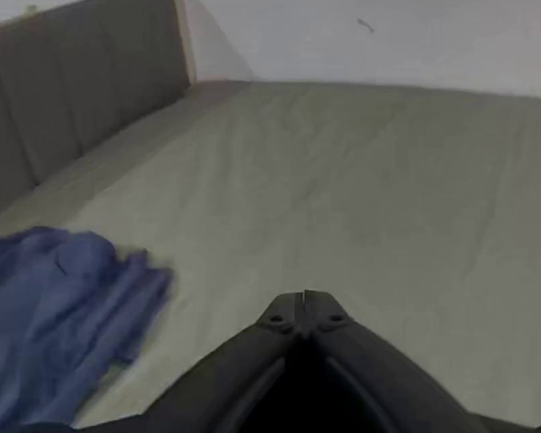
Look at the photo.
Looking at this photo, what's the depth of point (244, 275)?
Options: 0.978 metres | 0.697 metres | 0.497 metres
0.497 metres

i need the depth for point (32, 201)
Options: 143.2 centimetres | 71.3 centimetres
71.3 centimetres

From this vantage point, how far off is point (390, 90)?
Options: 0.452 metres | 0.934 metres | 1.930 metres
0.934 metres

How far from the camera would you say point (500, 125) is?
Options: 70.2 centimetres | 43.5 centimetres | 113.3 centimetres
70.2 centimetres

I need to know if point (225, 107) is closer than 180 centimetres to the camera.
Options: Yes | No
Yes

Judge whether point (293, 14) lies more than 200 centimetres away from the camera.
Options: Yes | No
No

